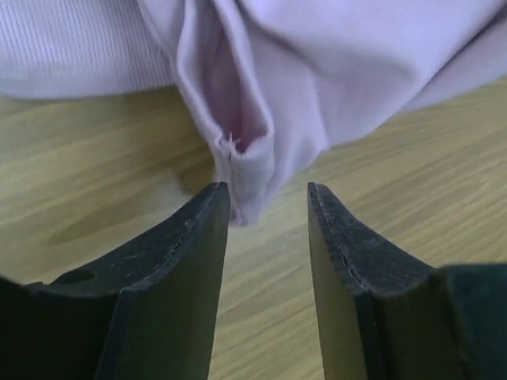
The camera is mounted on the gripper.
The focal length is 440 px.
<question>Say whether the pink cloth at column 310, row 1 is left of the gripper.
A) Yes
B) No</question>
<answer>B) No</answer>
<question>For this image, determine the depth of the pink cloth.
A) 7.5 cm
B) 35.8 cm
C) 16.3 cm</question>
<answer>C) 16.3 cm</answer>
